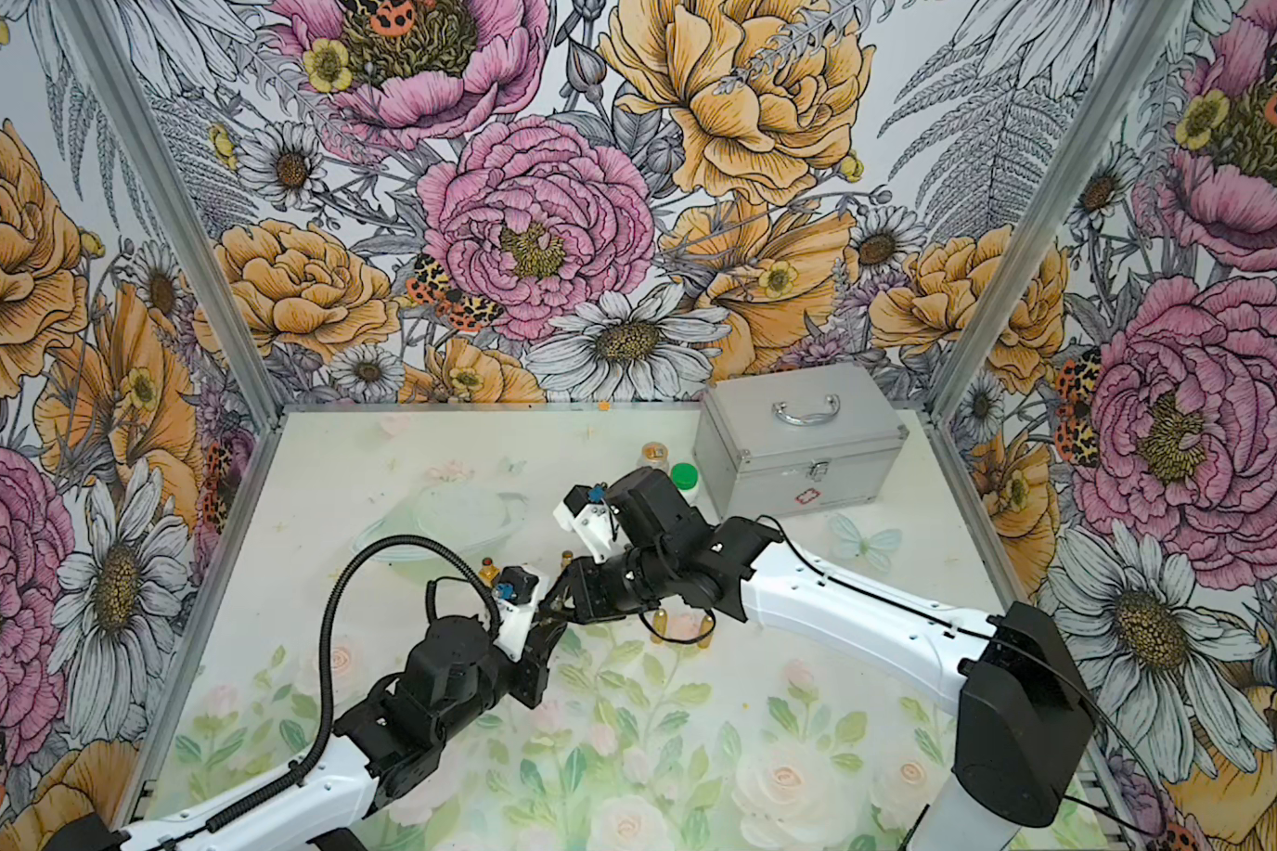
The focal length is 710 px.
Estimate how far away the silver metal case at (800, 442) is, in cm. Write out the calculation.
Actual size: about 21.3 cm
Endpoints: (800, 371), (800, 513)
Size in the image = 513 - 371 = 142 px
Depth = focal length * actual size / size in the image = 710 * 21.3 / 142 = 106.5 cm
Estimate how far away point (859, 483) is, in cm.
105.6
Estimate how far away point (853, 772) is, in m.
0.849
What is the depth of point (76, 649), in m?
0.794
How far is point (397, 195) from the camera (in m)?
0.973
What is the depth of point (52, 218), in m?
0.761
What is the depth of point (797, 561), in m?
0.576
